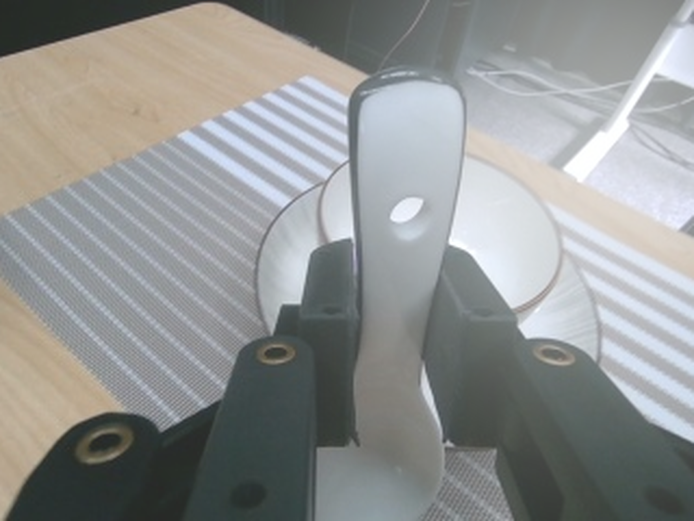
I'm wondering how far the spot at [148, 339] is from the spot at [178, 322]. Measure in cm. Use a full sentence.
The 3D distance between the spot at [178, 322] and the spot at [148, 339] comes to 1.8 cm.

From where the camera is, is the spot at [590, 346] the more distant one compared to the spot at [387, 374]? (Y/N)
Y.

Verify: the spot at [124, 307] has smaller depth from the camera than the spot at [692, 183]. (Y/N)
Y.

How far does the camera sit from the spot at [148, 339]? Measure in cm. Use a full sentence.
The estimated depth of the spot at [148, 339] from the camera is 24.2 cm.

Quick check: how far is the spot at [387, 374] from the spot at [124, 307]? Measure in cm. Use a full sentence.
The spot at [387, 374] and the spot at [124, 307] are 20.5 cm apart.

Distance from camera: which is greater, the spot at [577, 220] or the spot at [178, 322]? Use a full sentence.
Of the pair the spot at [577, 220] and the spot at [178, 322], the one farther out is the spot at [577, 220].

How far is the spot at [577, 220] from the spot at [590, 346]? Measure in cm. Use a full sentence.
Between the spot at [577, 220] and the spot at [590, 346], the distance is 14.7 cm.

